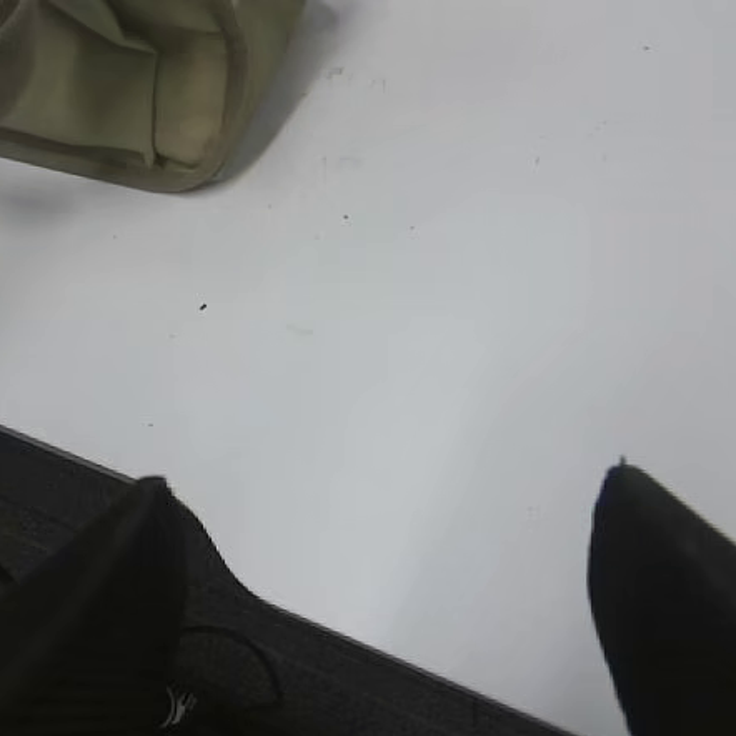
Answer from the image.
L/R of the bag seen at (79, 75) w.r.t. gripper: left
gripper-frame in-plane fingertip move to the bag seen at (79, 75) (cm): left: 13.9 and up: 3.9
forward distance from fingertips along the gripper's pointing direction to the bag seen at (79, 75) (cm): 31.4
